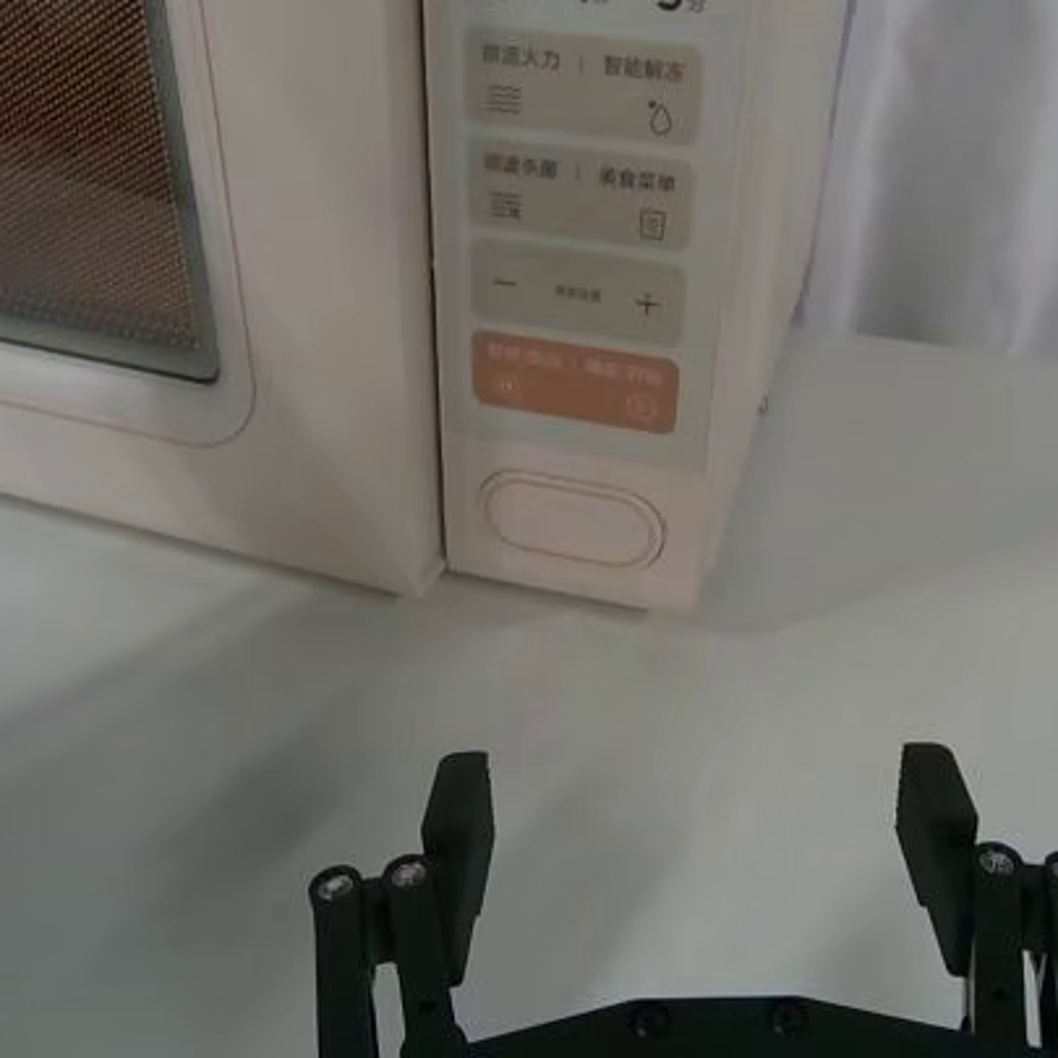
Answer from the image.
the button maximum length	0.055 metres
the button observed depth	0.306 metres
